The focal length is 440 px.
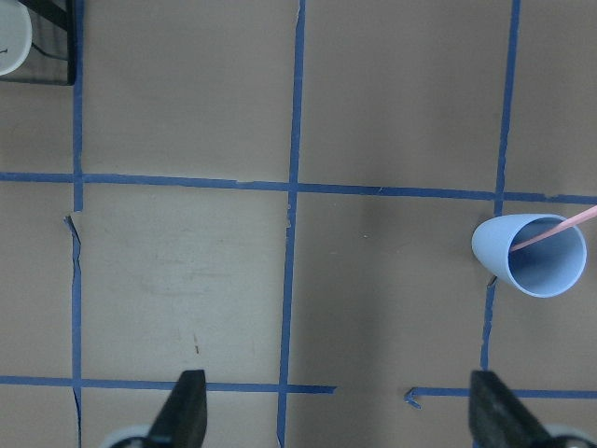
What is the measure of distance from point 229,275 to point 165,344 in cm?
11.4

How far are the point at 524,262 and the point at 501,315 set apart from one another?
0.08 m

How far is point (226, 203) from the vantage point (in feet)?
1.65

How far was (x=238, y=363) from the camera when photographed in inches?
20.74

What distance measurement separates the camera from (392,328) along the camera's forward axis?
529 mm

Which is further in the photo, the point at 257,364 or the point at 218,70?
the point at 257,364

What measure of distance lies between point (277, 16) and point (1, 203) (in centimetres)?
37.4

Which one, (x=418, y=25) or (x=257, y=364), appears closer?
(x=418, y=25)

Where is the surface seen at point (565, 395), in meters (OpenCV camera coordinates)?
(0.327, 0.217, 0.547)

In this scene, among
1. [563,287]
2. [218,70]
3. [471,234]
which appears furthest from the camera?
[471,234]

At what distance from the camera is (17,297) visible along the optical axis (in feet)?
1.66

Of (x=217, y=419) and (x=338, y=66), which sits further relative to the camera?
(x=217, y=419)

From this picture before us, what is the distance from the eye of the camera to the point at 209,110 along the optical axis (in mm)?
489

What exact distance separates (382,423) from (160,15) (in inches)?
21.37

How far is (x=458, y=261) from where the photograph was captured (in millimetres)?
522

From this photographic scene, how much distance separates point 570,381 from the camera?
54.5 cm

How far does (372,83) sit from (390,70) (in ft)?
0.08

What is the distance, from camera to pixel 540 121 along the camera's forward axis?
1.656ft

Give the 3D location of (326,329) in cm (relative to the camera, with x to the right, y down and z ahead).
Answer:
(2.5, 12.7, 52.6)

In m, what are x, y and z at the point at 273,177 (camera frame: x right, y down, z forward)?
(-0.037, -0.052, 0.501)

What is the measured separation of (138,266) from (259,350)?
17.4 cm

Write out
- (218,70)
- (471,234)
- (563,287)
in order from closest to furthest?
1. (563,287)
2. (218,70)
3. (471,234)

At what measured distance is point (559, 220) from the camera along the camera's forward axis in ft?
1.38
